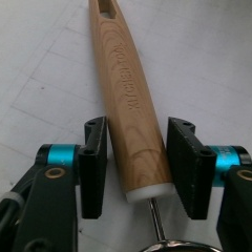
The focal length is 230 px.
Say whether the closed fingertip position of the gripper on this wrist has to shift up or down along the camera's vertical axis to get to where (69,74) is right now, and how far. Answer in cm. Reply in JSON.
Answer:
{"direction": "up", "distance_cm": 3.6}

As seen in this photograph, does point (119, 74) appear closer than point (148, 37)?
Yes

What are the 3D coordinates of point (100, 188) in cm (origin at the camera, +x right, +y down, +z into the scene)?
(-0.8, 2.0, 7.4)

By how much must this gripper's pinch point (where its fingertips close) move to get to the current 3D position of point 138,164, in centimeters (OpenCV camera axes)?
(0.0, 0.8, -2.3)

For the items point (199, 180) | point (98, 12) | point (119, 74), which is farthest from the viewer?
point (98, 12)

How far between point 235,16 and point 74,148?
0.465ft

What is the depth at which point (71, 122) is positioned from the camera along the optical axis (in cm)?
11.5

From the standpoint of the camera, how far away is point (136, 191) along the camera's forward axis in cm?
8.9

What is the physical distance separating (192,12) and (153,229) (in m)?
0.134

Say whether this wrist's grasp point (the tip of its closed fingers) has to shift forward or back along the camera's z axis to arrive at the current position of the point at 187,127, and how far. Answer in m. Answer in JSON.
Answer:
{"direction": "back", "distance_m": 0.028}

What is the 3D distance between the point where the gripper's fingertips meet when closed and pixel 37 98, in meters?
0.056

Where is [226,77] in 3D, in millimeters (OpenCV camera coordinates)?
(57, -28, 133)

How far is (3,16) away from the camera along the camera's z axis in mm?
137

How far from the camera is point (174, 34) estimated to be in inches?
5.61

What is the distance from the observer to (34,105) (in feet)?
0.383

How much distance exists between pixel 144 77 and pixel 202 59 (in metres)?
0.054

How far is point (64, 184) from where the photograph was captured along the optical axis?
2.39 inches

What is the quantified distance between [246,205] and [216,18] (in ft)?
0.434

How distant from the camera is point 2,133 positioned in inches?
4.33

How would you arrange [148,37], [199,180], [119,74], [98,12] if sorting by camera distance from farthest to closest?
[148,37] > [98,12] > [119,74] > [199,180]

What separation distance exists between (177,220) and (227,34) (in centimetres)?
11.7

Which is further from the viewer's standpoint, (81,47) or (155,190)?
(81,47)

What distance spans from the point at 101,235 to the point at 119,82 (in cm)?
6.6

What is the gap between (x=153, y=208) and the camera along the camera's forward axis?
0.082m

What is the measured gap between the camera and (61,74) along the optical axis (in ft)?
0.411

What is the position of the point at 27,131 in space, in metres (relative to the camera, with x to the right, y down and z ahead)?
(-0.049, 0.003, 0.111)
